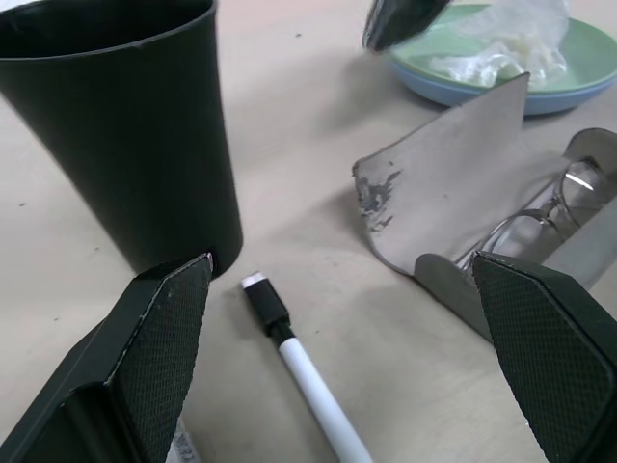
I want to know how far the cup at (136, 126) is from the camera.
4.7 inches
I want to know how far the point at (484, 198) is from the camera.
8.6 inches
I want to know how far the point at (336, 278) is from the camera.
7.4 inches
I want to know how far the point at (602, 188) is from the camera.
8.4 inches
I want to know how far the point at (501, 157) is from the camera.
9.2 inches
